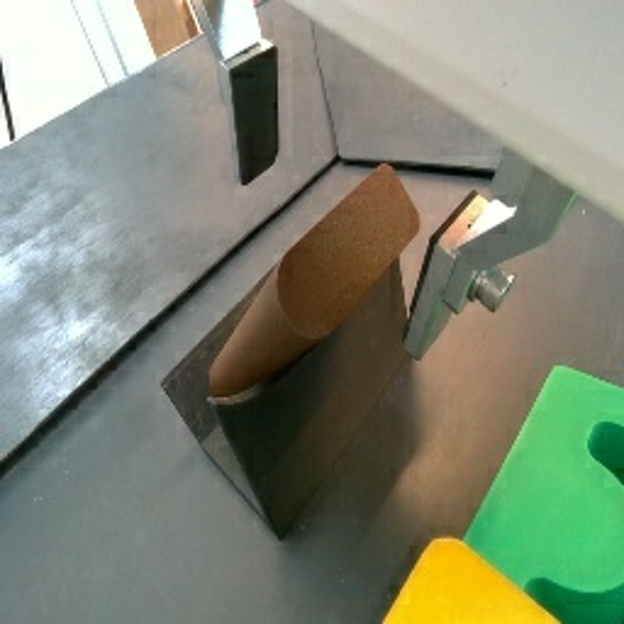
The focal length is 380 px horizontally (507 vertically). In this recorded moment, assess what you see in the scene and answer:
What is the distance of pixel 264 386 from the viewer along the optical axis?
0.165 meters

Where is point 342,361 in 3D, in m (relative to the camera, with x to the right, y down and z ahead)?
(0.019, 0.018, 0.195)

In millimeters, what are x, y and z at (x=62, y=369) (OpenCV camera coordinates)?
(-208, 35, 324)

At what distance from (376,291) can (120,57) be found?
0.448m

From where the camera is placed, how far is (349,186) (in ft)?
1.380

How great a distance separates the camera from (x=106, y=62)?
1.546 feet

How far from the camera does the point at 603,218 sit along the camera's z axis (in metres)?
0.259

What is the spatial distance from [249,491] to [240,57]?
0.158 metres

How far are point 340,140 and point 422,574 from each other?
0.447m

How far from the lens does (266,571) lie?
0.182 meters

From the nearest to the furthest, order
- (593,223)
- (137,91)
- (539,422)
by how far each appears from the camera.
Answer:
(539,422) → (593,223) → (137,91)

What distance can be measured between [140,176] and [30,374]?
174 mm

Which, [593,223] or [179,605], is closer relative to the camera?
[179,605]

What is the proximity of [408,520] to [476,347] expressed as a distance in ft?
0.305

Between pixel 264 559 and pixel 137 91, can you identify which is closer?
pixel 264 559

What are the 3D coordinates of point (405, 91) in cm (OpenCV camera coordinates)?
(10.7, -17.7, 40.2)

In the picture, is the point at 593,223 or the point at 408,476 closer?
the point at 408,476

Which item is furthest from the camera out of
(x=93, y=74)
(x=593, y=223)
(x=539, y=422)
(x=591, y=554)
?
(x=93, y=74)

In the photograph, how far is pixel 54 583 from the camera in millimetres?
218

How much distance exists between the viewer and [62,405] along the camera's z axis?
0.320m

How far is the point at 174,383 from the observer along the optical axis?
0.794 ft

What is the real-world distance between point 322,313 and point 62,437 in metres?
0.285

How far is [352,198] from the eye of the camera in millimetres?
132
